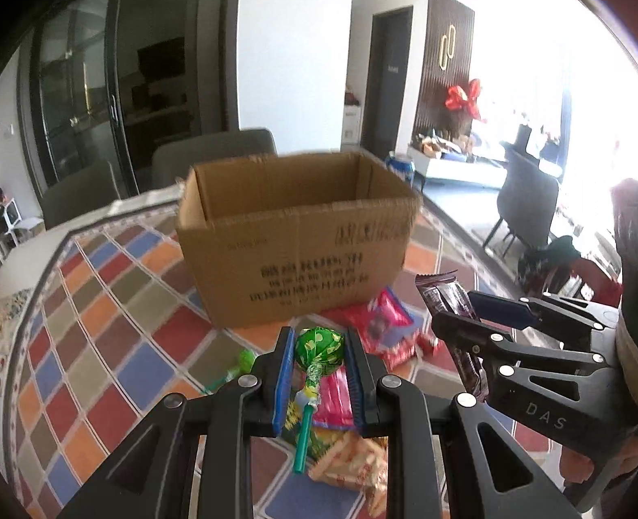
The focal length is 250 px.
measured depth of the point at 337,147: 141.0 cm
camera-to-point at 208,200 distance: 30.1 cm
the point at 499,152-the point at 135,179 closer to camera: the point at 135,179
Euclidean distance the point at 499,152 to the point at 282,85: 294.5 cm
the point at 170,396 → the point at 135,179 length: 164.6 cm
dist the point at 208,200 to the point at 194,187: 3.9 cm
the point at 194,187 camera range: 26.3 cm
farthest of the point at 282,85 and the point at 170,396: the point at 282,85
